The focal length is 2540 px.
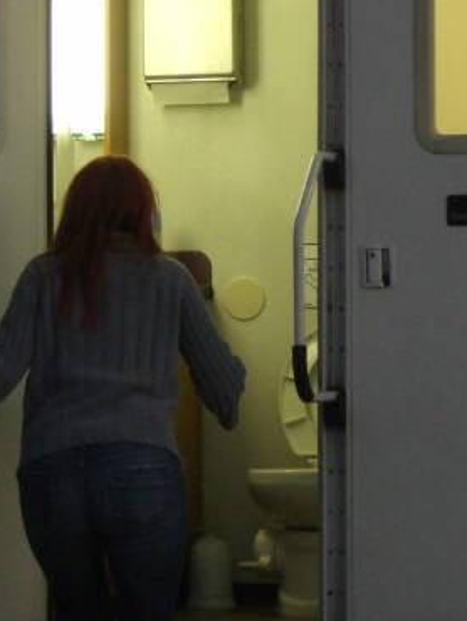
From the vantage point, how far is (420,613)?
5.85 m

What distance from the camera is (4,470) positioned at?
6224 millimetres

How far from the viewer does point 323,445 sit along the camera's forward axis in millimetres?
5937

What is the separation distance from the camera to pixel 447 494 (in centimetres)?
585

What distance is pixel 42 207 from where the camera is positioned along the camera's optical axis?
6325mm

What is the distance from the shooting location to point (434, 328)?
5.87 metres

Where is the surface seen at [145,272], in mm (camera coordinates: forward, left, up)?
(5811, 202, 86)

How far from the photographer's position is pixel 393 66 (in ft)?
19.3

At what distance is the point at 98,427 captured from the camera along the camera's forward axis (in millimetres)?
5662

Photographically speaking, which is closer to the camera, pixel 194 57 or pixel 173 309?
pixel 173 309

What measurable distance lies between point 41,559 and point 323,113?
4.03 ft

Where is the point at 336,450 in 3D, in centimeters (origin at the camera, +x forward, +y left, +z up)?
(592, -24, -33)

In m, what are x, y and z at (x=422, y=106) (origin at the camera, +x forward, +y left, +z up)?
(5.87, -0.44, 0.47)

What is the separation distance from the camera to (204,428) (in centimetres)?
835

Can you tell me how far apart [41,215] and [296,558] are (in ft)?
5.24

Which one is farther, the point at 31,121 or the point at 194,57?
the point at 194,57

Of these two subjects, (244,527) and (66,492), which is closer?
(66,492)

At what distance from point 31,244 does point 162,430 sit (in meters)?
0.80

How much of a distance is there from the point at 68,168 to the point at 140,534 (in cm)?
257

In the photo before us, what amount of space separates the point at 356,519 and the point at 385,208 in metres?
0.72

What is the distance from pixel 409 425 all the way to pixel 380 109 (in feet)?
2.41
